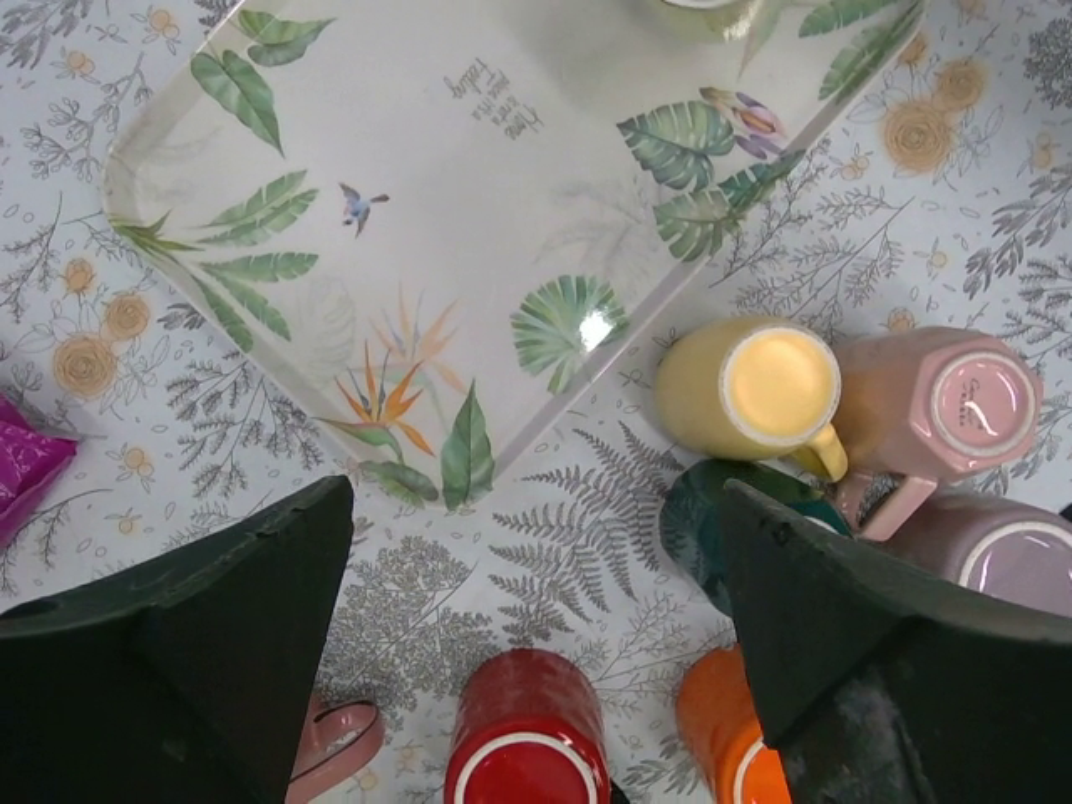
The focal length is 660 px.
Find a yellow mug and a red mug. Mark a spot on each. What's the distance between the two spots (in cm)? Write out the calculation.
Yellow mug: at (746, 386), depth ≈ 29.8 cm
Red mug: at (530, 721), depth ≈ 31.7 cm
Gap across the image ≈ 19.0 cm
Depth gap = 31.7 - 29.8 = 1.9 cm
Total distance = √(gap across the image² + depth gap²) = √(19.0² + 1.9²) = 19.1 cm
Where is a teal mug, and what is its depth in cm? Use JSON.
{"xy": [690, 536], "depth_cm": 33.4}
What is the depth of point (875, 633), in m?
0.08
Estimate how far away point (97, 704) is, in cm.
6.3
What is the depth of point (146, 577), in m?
0.09
